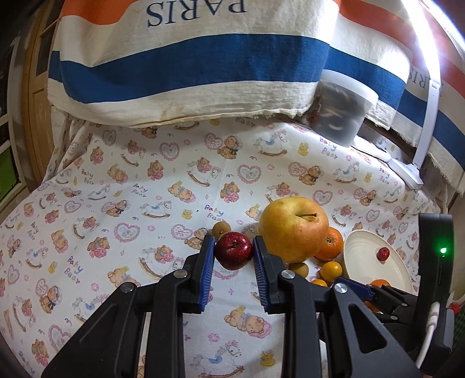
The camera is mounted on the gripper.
- Does a 1.3 centimeters opening suffice to grasp the small dark red apple across its width?
(A) Yes
(B) No
- (B) No
- Depth to the small dark red apple, please.
(A) 6.7 centimeters
(B) 10.7 centimeters
- (B) 10.7 centimeters
